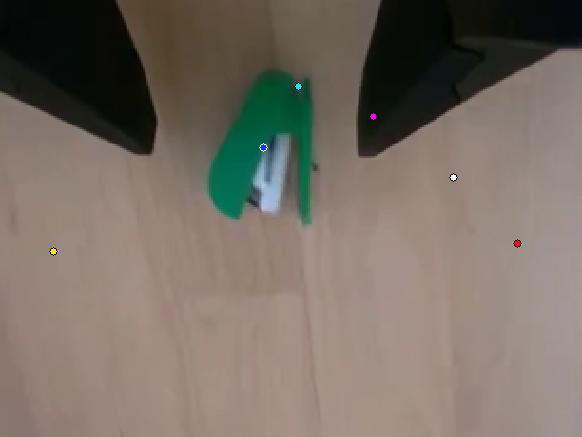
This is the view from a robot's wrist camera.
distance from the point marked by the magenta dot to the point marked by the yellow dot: 10.5 centimetres
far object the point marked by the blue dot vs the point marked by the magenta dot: the point marked by the blue dot
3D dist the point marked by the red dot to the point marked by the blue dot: 8.9 centimetres
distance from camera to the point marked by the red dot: 14.2 centimetres
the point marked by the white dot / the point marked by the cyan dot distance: 5.5 centimetres
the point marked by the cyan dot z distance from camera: 12.5 centimetres
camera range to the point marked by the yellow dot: 13.5 centimetres
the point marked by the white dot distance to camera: 13.6 centimetres
